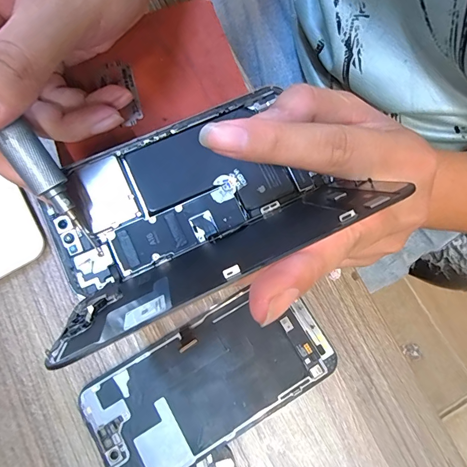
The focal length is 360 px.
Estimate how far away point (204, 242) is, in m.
0.133
